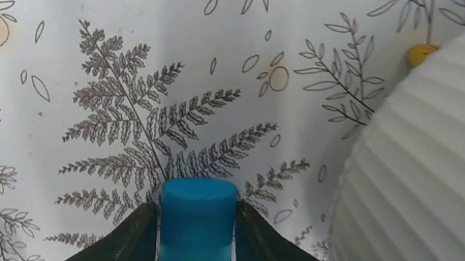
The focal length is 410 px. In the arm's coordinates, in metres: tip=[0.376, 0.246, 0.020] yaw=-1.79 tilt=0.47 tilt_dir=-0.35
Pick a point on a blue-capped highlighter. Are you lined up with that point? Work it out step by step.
Blue-capped highlighter: at (196, 205)
Spot straight below the gripper: (195, 211)
Gap right in the image ≈ 0.000 m
Gap up in the image ≈ 0.008 m
Image right, in the arm's axes = (cos(yaw), sin(yaw)) = (cos(-1.79), sin(-1.79)) = (-0.217, -0.976)
Image up, in the arm's axes = (-sin(yaw), cos(yaw)) = (0.976, -0.217)
Move = gap right × image right + gap up × image up = 0.000 × (-0.217, -0.976) + 0.008 × (0.976, -0.217) = (0.008, -0.002) m
Goal = tip + move = (0.376, 0.246) + (0.008, -0.002) = (0.384, 0.244) m
Length of the move = √(0.008² + (-0.002)²) = 0.008 m
Lined up (within 0.02 m)? 0.008 < 0.02, so yes
